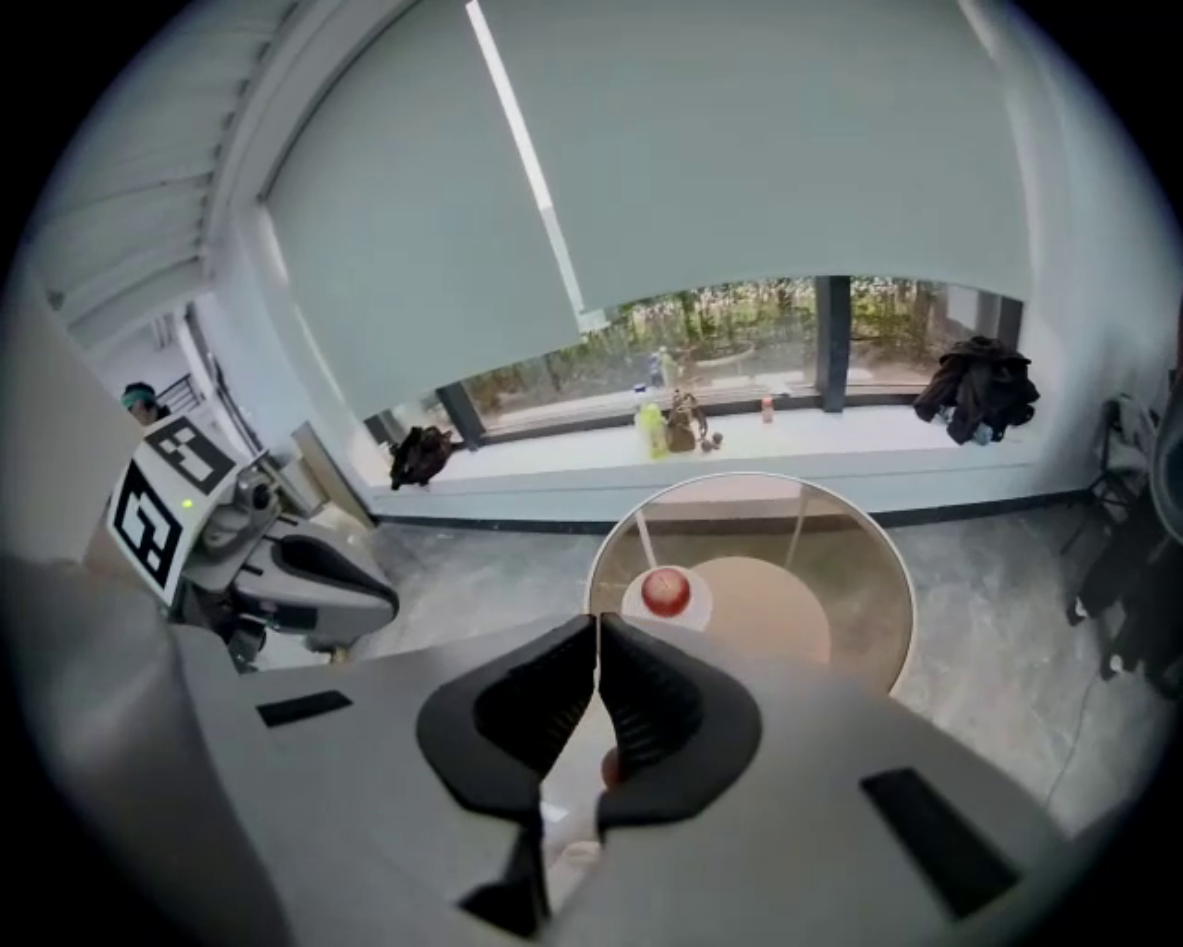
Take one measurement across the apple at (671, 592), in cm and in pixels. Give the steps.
Real size ≈ 7.8 cm
Edge pixels: (642, 592), (690, 592)
Size in pixels = 690 - 642 = 48 px
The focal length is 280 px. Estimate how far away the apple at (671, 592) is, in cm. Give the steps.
Distance = focal length * real size / size in pixels = 280 * 7.8 / 48 = 45.5 cm
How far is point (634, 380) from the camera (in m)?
1.199
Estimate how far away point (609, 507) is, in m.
1.165
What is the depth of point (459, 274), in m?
0.888
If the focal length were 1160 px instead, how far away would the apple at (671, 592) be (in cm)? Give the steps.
Distance = focal length * real size / size in pixels = 1160 * 7.8 / 48 = 188.5 cm
